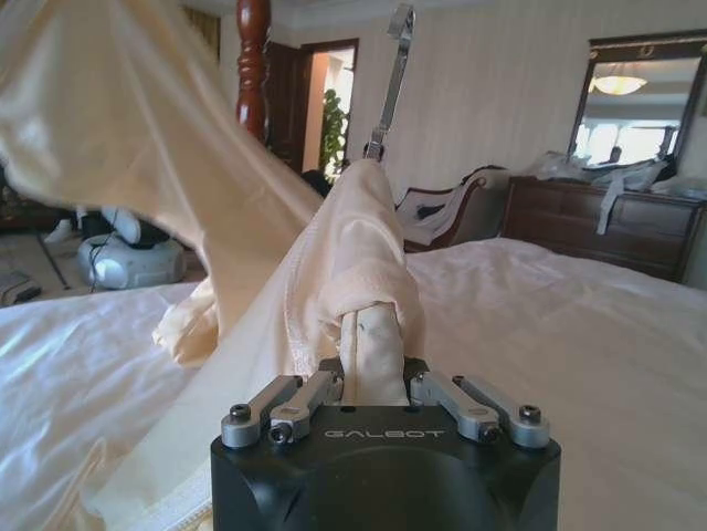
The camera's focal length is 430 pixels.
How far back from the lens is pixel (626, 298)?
44.9 inches
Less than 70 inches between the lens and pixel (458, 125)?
No
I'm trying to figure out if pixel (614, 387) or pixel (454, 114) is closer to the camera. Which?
Pixel (614, 387)
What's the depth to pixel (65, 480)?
14.6 inches
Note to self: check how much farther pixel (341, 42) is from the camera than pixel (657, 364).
161.6 inches
